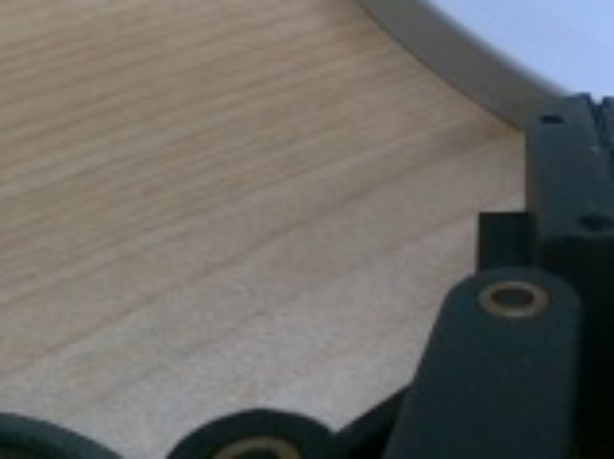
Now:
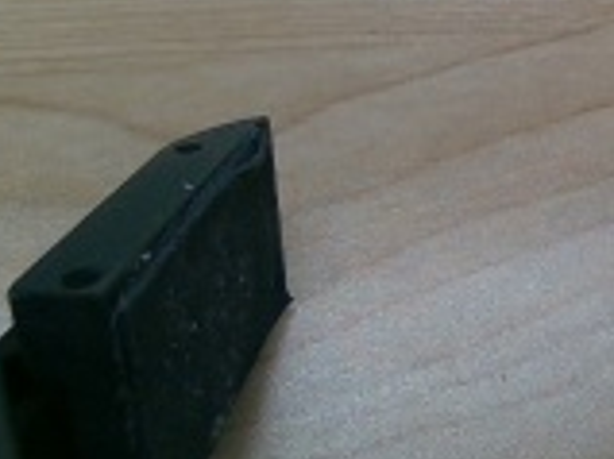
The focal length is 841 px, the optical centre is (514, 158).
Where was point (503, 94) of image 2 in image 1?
out of view
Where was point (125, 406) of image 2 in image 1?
on the gripper
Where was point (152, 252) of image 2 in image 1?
on the gripper
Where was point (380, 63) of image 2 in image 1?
out of view
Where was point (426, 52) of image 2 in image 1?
out of view
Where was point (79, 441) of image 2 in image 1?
on the gripper
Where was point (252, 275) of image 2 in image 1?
on the gripper
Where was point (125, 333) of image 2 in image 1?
on the gripper
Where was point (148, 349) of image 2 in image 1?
on the gripper
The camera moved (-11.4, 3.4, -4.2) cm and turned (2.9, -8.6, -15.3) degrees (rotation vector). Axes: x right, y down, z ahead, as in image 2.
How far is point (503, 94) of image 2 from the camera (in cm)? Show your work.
In image 1: out of view, so can't triangulate
Estimated depth ≈ 12.3 cm
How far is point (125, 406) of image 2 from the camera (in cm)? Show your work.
In image 1: it moves with the camera, so can't triangulate
Estimated depth ≈ 6.2 cm
